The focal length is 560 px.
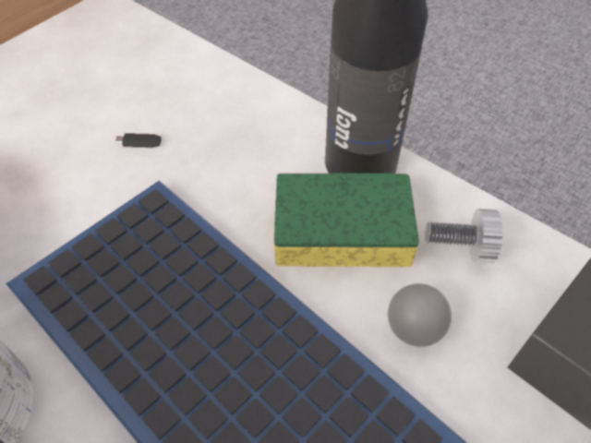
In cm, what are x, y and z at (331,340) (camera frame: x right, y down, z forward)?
(2.3, 7.5, 35.2)

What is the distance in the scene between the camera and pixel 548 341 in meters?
0.31

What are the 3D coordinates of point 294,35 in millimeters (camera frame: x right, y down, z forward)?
(-4, -581, 1750)

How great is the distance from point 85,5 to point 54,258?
341 mm

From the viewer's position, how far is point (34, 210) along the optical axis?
0.43m

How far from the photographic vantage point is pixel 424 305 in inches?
13.29

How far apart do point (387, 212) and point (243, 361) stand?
0.14 meters

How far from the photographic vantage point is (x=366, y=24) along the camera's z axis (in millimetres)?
332

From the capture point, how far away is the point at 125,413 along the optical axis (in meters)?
0.33

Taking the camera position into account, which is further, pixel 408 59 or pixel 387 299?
pixel 387 299

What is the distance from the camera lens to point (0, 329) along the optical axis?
373 mm

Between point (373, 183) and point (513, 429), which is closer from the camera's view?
point (513, 429)

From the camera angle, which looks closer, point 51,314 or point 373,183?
point 51,314

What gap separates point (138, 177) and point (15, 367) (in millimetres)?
181

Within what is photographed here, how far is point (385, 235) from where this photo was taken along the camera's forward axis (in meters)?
0.38

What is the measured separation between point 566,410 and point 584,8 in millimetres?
1869

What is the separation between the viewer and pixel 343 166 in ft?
1.42

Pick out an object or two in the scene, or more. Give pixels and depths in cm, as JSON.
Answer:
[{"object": "sponge", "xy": [344, 220], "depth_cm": 38.7}, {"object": "plug", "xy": [138, 140], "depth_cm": 46.9}, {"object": "ball", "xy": [419, 315], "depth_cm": 33.6}, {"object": "bolt", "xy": [473, 235], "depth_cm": 38.8}]
